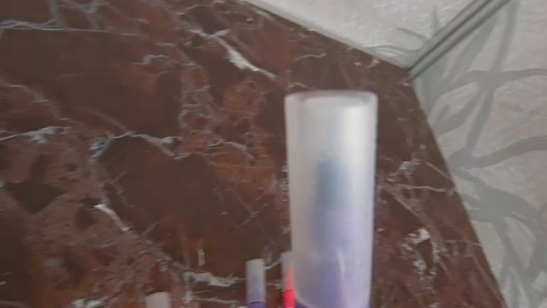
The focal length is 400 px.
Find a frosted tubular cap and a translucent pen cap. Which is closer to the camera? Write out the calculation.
Frosted tubular cap: at (330, 119), depth: about 6.6 cm
Translucent pen cap: at (159, 299), depth: about 28.9 cm
Comparison: 6.6 < 28.9
Closer to the camera: frosted tubular cap
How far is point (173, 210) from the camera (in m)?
0.337
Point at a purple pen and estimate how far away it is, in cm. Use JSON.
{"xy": [254, 267], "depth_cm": 35.5}
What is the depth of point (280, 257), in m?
0.393
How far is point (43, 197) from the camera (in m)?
0.274
